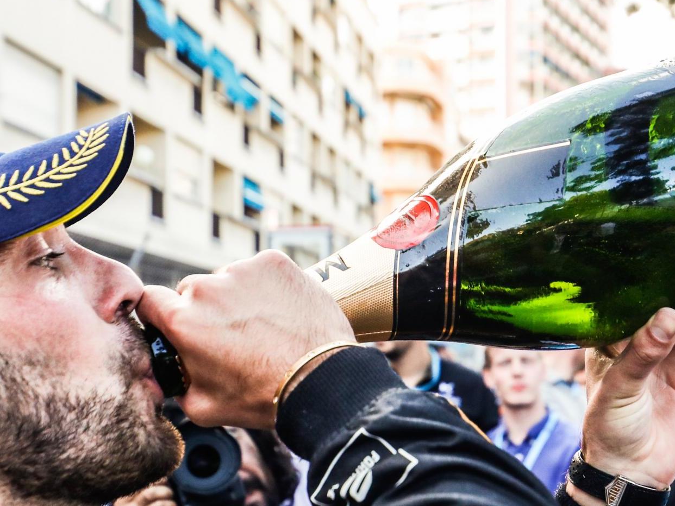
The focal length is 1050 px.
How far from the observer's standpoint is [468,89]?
7722cm

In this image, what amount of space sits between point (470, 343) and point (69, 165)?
27.4 inches

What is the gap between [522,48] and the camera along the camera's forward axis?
3008 inches

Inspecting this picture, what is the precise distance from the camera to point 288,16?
28.2 metres

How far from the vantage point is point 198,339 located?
4.14 feet

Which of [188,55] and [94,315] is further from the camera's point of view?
[188,55]

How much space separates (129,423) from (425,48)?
78812 millimetres

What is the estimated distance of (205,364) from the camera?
1.26 meters

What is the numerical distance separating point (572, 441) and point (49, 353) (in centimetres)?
364

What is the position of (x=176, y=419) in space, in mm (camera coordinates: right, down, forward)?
(-425, 442, 2773)

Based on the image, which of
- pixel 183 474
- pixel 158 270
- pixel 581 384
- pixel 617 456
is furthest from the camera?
pixel 158 270

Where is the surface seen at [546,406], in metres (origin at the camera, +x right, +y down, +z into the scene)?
(1.12, 0.83, 5.60)

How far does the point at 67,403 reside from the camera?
51.0 inches

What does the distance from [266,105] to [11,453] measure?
985 inches

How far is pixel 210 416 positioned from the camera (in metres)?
1.29

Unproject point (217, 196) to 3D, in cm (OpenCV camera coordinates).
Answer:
(-268, -126, 2355)

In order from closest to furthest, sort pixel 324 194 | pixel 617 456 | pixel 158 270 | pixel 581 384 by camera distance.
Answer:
pixel 617 456, pixel 581 384, pixel 158 270, pixel 324 194

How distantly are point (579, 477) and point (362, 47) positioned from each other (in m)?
35.7

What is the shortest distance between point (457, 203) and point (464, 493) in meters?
0.61

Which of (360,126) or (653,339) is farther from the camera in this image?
(360,126)

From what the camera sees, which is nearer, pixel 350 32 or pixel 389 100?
pixel 350 32

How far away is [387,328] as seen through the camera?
5.00 feet

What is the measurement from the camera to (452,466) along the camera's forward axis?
1075 mm
